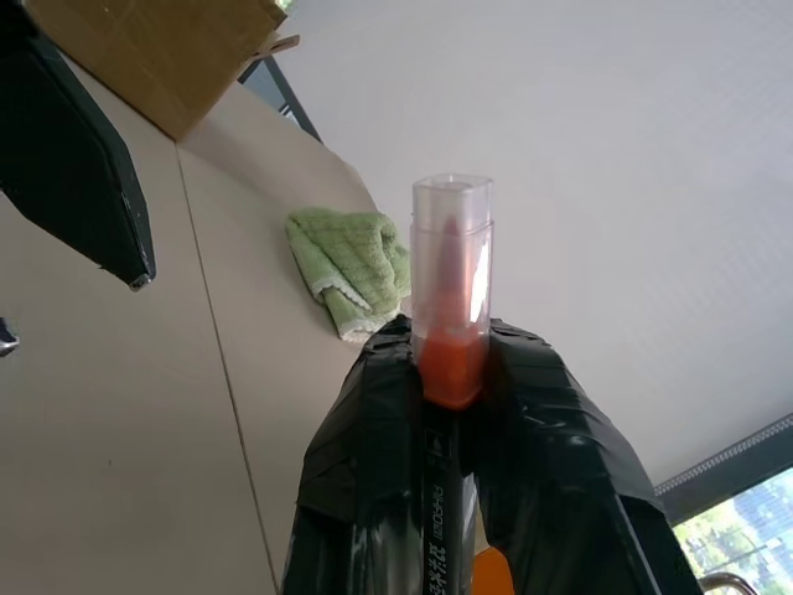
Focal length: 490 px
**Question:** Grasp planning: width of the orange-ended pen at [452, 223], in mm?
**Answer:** 11 millimeters.

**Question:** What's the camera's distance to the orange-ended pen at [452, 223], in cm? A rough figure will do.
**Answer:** 7 centimeters.

